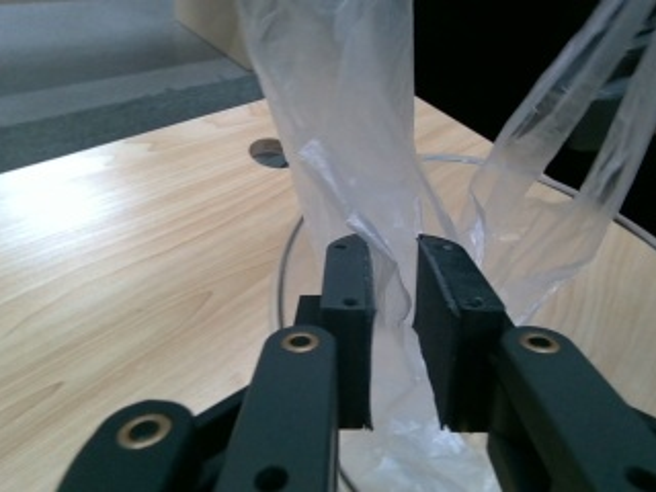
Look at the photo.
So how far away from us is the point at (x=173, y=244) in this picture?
~13.1 in
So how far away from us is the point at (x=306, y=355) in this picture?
~2.7 in
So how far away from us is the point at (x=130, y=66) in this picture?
~68.7 in
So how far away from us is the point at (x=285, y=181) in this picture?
~16.1 in
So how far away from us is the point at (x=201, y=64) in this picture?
~73.6 in
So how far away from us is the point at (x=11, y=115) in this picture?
~55.4 in
